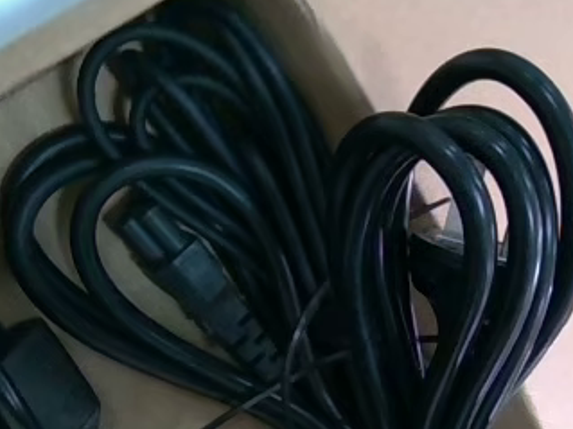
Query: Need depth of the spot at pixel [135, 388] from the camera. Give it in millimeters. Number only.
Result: 213
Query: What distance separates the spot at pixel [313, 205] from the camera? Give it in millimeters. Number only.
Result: 197
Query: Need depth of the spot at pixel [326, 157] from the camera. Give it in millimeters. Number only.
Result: 197
